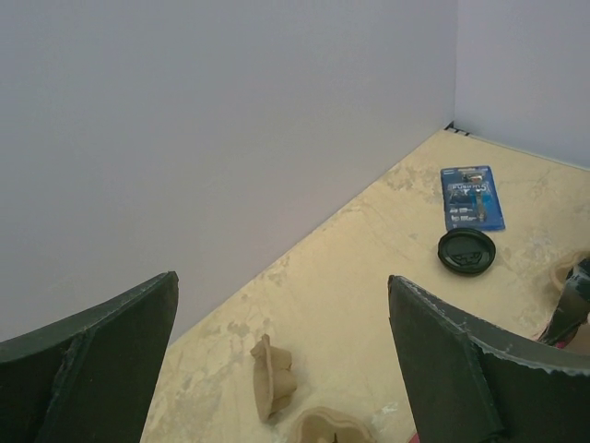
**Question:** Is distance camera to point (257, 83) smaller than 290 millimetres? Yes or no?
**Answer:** No

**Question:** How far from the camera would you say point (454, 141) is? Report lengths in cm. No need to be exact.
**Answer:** 89 centimetres

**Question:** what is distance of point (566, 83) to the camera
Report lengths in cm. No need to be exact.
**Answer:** 71 centimetres

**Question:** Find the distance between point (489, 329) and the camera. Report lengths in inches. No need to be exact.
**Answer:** 4 inches

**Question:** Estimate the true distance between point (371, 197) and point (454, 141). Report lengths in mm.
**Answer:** 274 millimetres

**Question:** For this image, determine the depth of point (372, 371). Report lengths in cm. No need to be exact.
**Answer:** 55 centimetres

